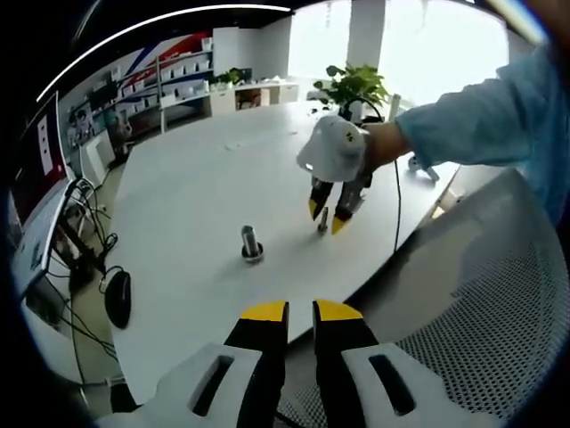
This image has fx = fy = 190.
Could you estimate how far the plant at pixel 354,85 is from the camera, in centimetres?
77.8
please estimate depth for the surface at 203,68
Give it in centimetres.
318.8
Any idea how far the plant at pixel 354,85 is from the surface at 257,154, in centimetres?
68.5
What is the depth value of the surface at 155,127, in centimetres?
336.4
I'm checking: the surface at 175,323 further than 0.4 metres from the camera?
no
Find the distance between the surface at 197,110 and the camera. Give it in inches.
148.1
